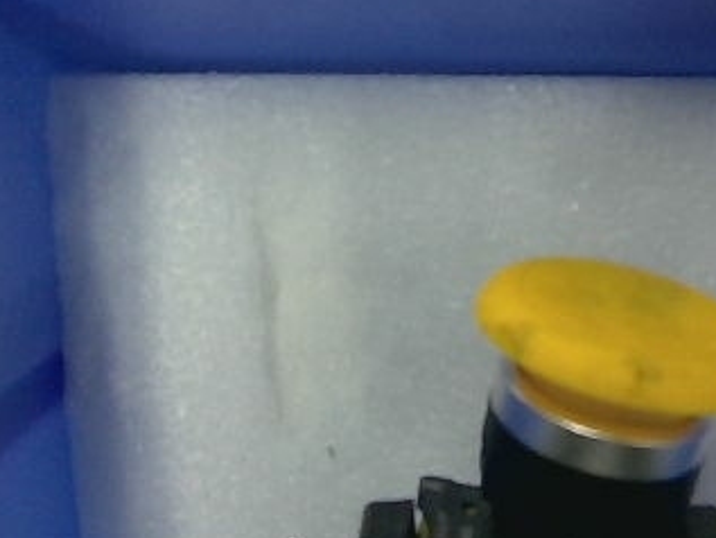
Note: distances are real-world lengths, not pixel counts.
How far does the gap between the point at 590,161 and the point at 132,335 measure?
0.088 meters

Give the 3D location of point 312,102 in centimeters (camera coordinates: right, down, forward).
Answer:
(-0.8, -2.9, 18.2)

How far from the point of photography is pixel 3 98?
0.576ft

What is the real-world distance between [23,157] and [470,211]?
77mm

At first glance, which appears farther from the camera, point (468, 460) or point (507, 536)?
point (468, 460)

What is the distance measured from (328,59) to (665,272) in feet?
0.227

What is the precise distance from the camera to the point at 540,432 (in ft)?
0.434

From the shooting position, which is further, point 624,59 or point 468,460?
point 468,460

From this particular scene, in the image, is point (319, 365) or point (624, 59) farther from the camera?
point (319, 365)

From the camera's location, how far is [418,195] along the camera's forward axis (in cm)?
18.3

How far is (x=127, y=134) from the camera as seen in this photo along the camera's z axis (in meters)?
0.188

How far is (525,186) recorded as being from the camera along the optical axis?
0.180 meters

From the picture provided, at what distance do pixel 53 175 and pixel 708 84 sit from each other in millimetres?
116

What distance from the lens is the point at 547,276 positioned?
14.9 cm

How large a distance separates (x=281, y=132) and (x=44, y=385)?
6.2 centimetres

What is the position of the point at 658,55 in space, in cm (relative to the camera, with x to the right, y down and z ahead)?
(4.9, -3.5, 16.6)

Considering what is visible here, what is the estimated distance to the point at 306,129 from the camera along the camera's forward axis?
184mm

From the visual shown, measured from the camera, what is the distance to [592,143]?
0.580ft

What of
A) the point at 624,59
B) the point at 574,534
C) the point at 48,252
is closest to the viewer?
the point at 574,534

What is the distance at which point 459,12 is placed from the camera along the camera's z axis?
0.157 meters

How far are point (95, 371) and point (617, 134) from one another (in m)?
0.104

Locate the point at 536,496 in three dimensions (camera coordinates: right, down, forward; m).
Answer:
(0.023, 0.029, 0.134)

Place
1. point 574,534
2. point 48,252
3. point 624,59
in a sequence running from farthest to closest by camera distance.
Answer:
point 48,252 > point 624,59 > point 574,534
